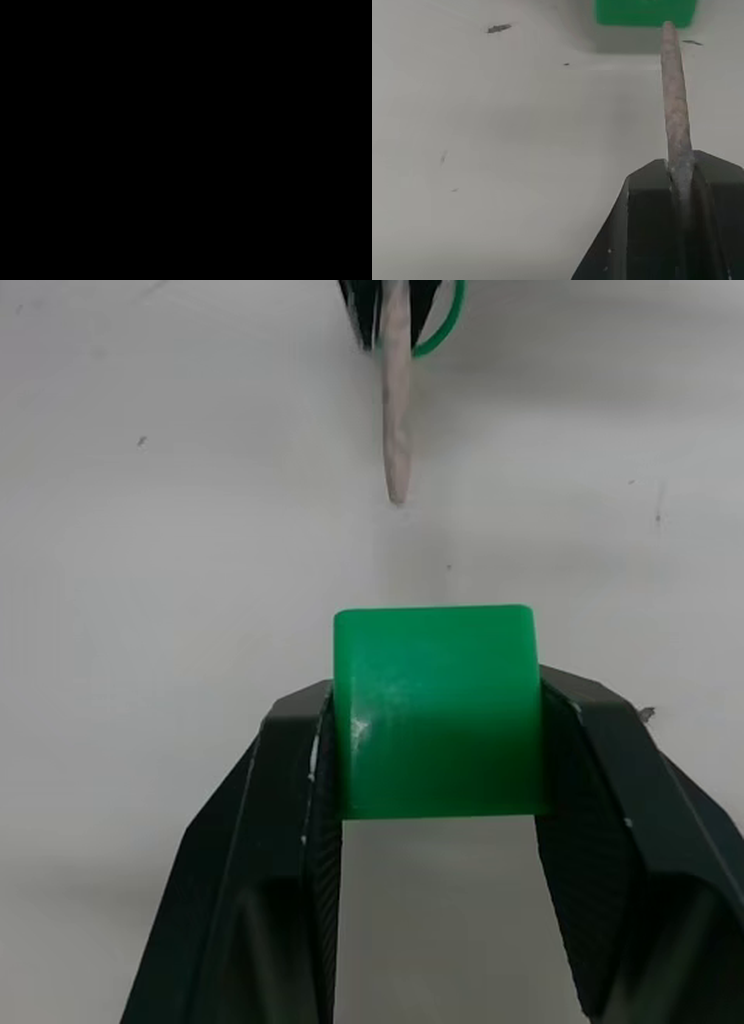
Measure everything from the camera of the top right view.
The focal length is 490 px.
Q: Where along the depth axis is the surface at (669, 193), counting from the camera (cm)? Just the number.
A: 7.5
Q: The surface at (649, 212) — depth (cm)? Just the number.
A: 7.1
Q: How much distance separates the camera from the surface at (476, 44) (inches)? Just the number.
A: 5.8
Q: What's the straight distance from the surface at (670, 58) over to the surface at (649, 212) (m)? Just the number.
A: 0.059
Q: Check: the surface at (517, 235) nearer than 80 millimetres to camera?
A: No
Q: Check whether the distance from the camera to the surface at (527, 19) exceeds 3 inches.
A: Yes
